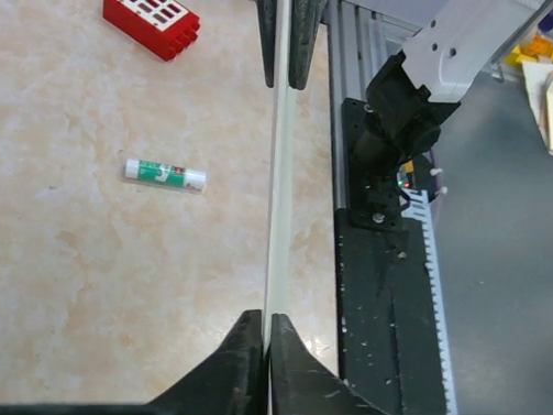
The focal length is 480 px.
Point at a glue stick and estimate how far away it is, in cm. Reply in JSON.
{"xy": [150, 171], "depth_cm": 48.9}
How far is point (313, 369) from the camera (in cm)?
9.8
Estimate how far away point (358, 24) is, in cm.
73.2
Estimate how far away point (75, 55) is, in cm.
54.2
